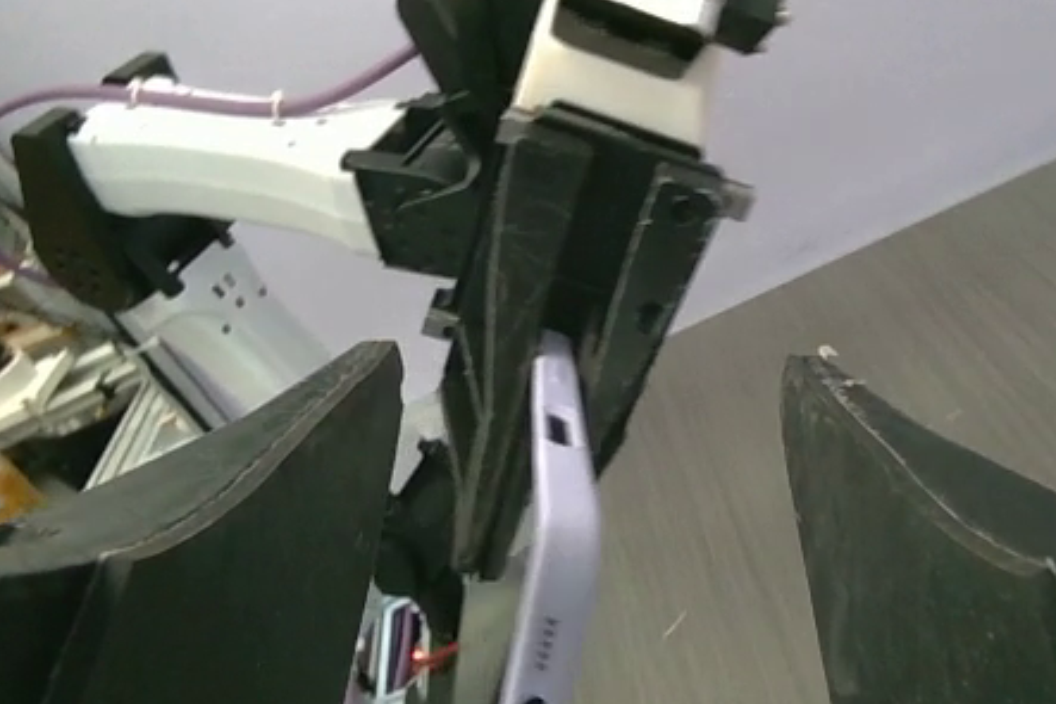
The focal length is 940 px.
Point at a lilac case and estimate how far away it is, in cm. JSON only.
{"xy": [566, 504], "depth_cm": 18.3}
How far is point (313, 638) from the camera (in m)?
0.108
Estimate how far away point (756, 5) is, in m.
0.251
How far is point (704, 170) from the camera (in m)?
0.274
